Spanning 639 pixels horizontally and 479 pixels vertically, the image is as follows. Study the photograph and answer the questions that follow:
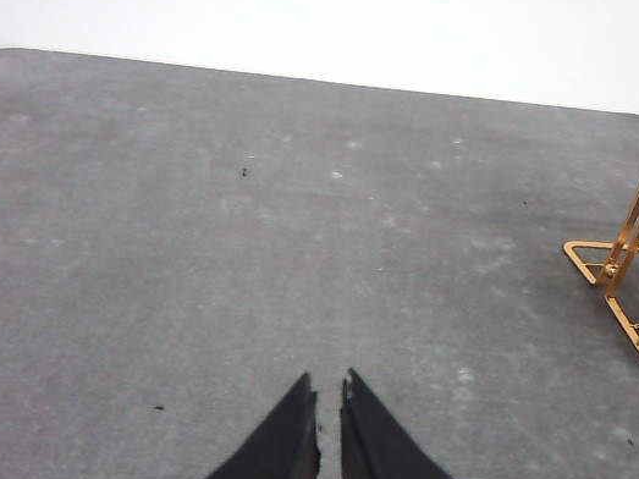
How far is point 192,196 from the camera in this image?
426 mm

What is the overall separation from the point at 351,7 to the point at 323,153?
0.251 metres

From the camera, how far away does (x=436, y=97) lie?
0.715 meters

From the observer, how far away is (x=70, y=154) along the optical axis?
18.30 inches

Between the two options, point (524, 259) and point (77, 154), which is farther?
point (77, 154)

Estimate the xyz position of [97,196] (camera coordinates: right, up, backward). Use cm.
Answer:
(-16.2, 3.1, -41.0)

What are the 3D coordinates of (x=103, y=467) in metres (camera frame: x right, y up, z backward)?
(-0.087, -0.092, -0.224)

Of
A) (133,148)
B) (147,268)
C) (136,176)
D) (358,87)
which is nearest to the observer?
(147,268)

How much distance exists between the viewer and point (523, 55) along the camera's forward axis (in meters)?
0.697

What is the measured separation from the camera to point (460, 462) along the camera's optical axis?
243mm

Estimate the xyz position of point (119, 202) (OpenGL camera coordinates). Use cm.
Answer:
(-14.5, 2.7, -40.6)

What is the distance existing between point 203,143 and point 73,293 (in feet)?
0.765

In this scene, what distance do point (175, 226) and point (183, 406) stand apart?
16.1cm

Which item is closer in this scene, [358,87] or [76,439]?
[76,439]

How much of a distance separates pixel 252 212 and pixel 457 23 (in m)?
0.419

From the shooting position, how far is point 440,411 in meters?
0.267

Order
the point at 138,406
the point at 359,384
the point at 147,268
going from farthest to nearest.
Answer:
the point at 147,268, the point at 138,406, the point at 359,384

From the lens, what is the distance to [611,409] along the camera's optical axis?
27.9cm

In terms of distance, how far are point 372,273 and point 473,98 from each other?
1.477 ft

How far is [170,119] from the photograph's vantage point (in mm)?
556

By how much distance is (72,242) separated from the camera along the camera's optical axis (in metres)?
0.357

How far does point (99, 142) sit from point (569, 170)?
1.447 feet

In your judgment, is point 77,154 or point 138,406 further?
point 77,154
